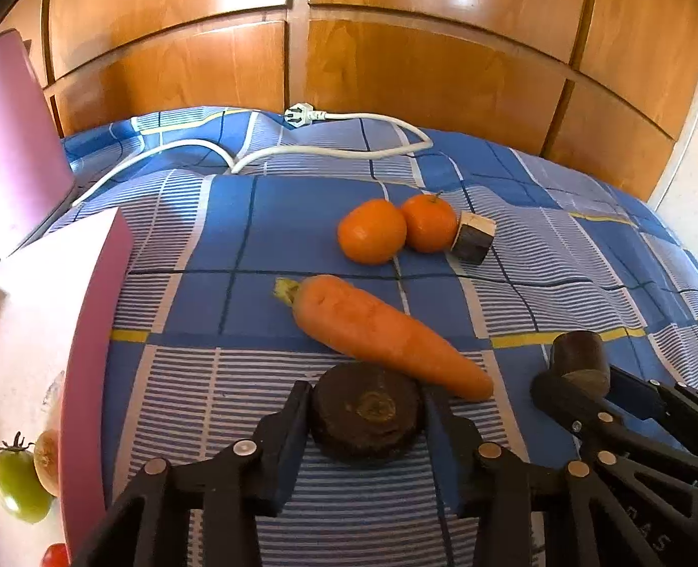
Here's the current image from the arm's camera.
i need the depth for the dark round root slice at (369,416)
9.8 cm

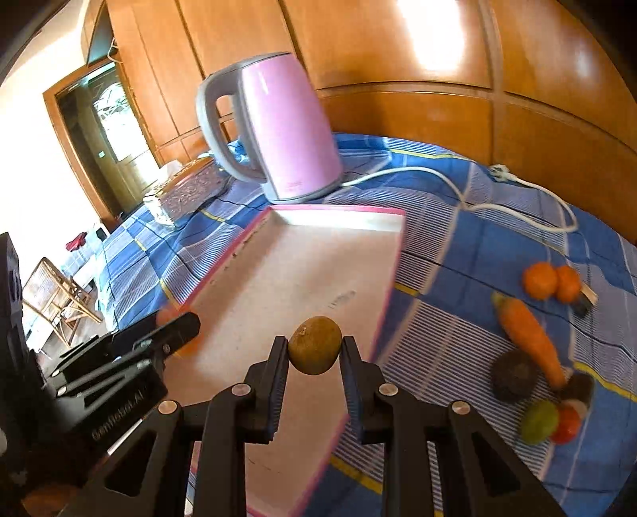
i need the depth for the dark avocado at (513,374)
11.9 cm

